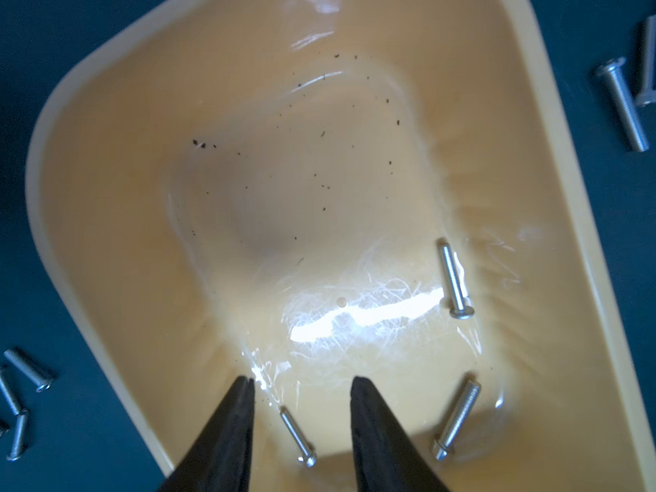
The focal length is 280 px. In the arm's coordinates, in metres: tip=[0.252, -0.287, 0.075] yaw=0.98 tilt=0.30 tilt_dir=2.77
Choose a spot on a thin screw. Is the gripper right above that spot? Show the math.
Thin screw: at (467, 397)
Spot straight below the gripper: (311, 311)
Error right in the image: about 0.089 m
Error up in the image: about -0.044 m
Image right, in the arm's axes = (cos(yaw), sin(yaw)) = (cos(0.98), sin(0.98)) = (0.557, 0.830)
Image up, in the arm's axes = (-sin(yaw), cos(yaw)) = (-0.830, 0.557)
Move = error right * image right + error up * image up = 0.089 * (0.557, 0.830) + (-0.044) * (-0.830, 0.557) = (0.086, 0.049) m
Goal = tip + move = (0.252, -0.287) + (0.086, 0.049) = (0.338, -0.238) m
Distance to move = sqrt(0.086^2 + 0.049^2) = 0.099 m
Lined up (within 0.02 m)? 0.099 >= 0.02, so no
